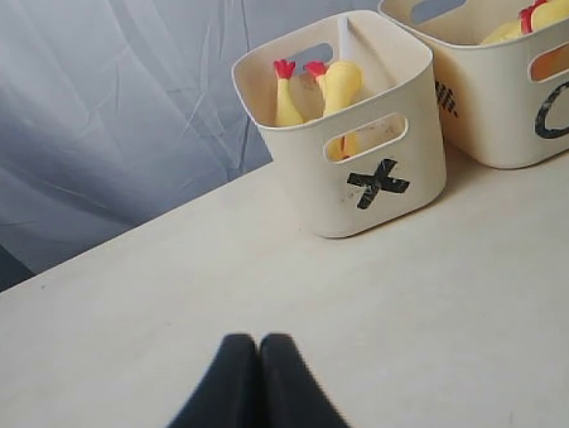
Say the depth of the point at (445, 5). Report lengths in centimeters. 81.3
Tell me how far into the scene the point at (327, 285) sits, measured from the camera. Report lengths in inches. 23.4
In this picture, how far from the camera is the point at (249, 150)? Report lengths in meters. 0.978
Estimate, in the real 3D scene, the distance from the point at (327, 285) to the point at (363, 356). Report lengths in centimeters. 9.7
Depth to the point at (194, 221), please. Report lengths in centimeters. 76.5
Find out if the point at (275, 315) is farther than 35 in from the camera no
